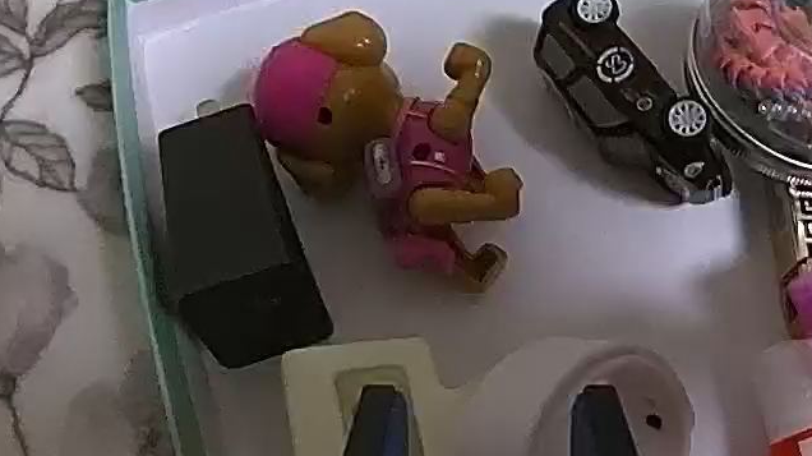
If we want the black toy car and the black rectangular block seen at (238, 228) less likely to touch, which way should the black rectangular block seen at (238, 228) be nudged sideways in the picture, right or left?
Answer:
left
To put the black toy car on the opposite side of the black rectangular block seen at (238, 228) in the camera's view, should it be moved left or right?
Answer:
left
